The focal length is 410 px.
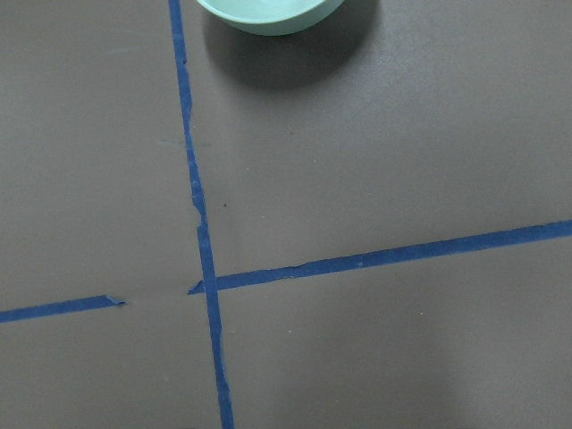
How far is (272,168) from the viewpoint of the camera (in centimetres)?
30.9

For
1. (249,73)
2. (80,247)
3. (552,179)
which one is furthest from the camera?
(80,247)

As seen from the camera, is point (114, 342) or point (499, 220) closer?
point (499, 220)

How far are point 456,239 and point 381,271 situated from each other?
0.054m

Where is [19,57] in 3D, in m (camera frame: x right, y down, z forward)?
(-0.239, -0.139, 0.366)

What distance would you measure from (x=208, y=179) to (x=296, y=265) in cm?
9.5

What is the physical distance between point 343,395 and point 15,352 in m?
0.275

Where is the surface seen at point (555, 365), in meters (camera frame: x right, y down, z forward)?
(0.169, 0.096, 0.259)

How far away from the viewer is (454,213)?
27.8 cm

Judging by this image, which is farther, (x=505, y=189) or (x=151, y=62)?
(x=151, y=62)

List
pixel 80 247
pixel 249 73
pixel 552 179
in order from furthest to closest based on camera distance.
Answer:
1. pixel 80 247
2. pixel 249 73
3. pixel 552 179

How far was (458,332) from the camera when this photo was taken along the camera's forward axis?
273 millimetres

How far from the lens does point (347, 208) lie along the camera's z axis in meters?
0.295

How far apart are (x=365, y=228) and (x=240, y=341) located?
124 mm

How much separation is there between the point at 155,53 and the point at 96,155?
0.097 metres

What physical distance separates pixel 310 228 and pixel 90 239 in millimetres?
183

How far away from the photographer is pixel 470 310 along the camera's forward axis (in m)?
0.272

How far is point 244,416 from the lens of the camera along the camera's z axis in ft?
0.990

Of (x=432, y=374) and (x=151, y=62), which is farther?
(x=151, y=62)

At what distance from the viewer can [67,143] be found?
0.349 m

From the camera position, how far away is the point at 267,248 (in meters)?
0.306

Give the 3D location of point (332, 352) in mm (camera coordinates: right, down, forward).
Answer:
(32, 98, 291)

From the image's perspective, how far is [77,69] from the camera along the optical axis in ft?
1.155
